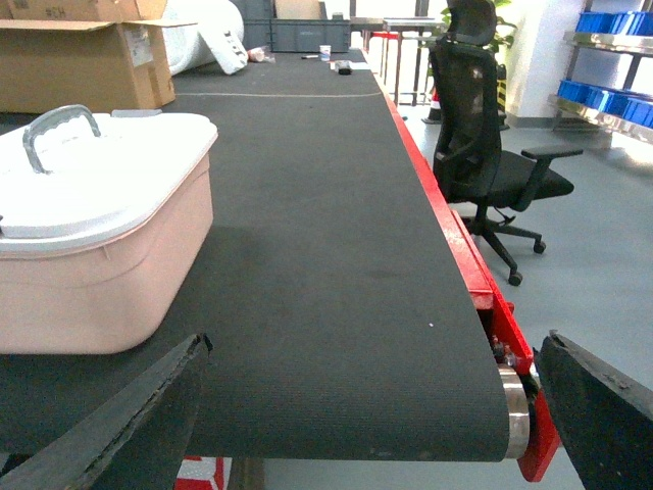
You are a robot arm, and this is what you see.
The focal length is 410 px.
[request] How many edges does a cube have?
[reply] A cube has 12 edges.
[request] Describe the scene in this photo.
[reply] A long dark conveyor belt with a red frame runs away from the camera through an indoor work area. A pale pink container with a white lid sits on the left of the belt, with cardboard boxes and white rolled material farther back. To the right there is an office chair on a grey floor, and shelves holding blue bins.
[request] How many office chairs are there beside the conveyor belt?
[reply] There is one office chair beside the conveyor belt.
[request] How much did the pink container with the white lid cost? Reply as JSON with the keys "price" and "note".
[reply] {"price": null, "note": "The photo can't show what the container cost."}
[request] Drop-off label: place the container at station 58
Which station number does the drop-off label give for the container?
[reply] The label gives station 58.
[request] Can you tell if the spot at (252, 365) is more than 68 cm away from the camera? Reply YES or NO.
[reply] NO
